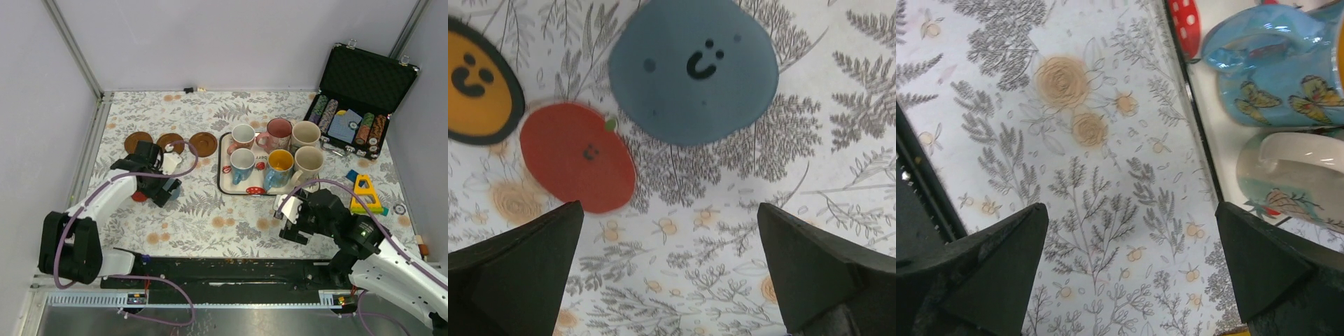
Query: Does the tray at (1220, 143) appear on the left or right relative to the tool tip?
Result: right
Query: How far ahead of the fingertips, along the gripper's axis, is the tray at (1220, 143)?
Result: about 5 inches
